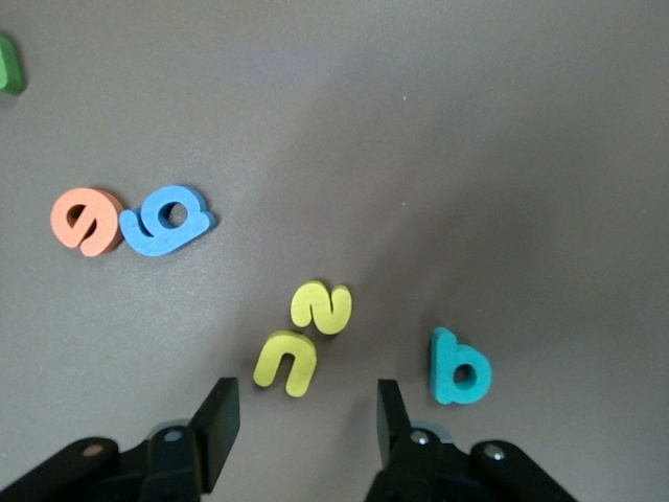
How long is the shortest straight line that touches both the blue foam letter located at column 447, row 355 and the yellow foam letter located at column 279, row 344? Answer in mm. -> 49 millimetres.
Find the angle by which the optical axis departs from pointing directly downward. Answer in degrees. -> 5 degrees.
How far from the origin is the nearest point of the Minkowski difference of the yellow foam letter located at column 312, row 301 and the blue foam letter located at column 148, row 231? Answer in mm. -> 43 millimetres.
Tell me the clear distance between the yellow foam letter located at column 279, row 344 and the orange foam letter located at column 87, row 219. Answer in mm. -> 72 millimetres.
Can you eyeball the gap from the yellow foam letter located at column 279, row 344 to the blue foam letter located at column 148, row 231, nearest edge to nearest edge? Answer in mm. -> 50 millimetres.
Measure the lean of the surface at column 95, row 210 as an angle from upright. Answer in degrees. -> 89 degrees.
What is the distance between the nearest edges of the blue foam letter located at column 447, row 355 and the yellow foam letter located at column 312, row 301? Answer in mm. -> 36 millimetres.
